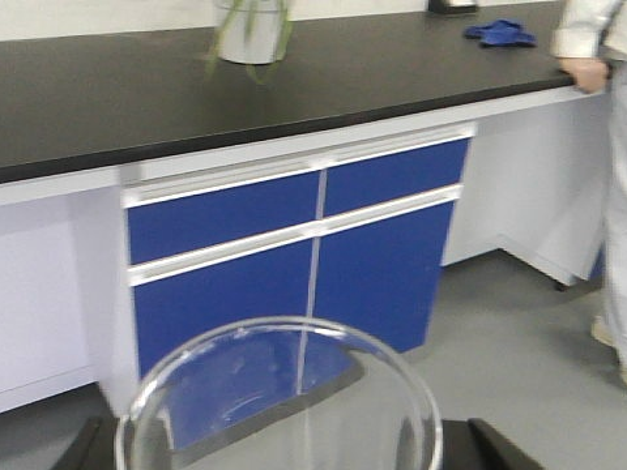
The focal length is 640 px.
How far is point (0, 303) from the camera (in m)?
1.344
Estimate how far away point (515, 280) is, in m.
2.103
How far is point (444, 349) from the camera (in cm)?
176.2
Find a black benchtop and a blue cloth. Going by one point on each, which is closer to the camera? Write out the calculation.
Black benchtop: at (25, 118), depth ≈ 101.6 cm
Blue cloth: at (497, 28), depth ≈ 163.1 cm
Depths: 101.6 < 163.1
Closer: black benchtop
